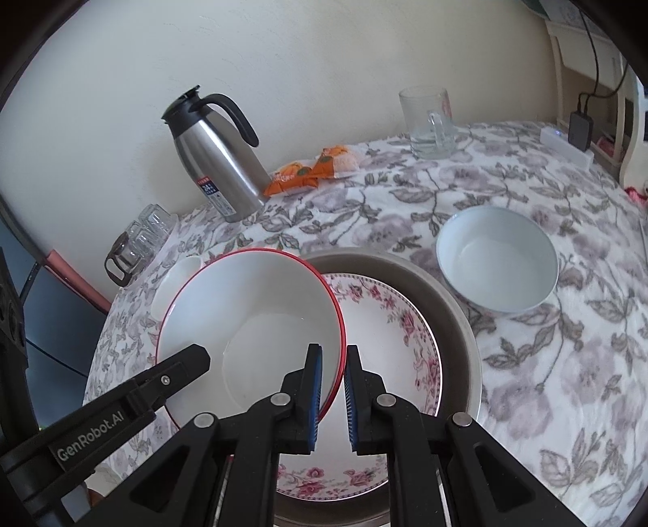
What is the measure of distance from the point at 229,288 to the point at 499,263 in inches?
9.13

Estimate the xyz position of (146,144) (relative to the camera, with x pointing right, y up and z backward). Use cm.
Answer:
(-49.3, 38.3, -45.4)

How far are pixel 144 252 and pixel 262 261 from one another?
1.886 feet

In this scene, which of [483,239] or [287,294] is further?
[483,239]

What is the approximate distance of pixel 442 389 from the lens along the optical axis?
0.440 feet

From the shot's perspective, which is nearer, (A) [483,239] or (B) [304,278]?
(B) [304,278]

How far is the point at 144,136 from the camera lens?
43.4cm

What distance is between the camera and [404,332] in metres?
0.182

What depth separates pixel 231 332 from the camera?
17.2 cm

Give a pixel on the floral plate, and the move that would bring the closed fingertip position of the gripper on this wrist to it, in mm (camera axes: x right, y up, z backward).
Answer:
(389,324), offset (47, 5, -64)

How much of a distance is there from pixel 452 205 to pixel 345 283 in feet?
0.600

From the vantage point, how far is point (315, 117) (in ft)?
1.472

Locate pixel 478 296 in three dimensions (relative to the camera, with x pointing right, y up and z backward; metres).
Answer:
(0.134, -0.010, -0.194)

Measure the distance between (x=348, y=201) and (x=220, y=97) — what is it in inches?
10.75

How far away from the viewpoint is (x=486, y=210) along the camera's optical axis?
0.199 m

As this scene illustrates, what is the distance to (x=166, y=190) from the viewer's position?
23.03 inches

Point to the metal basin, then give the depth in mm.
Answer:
(454, 308), 157 mm

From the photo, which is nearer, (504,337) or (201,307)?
(201,307)

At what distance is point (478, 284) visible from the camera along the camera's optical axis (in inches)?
7.77
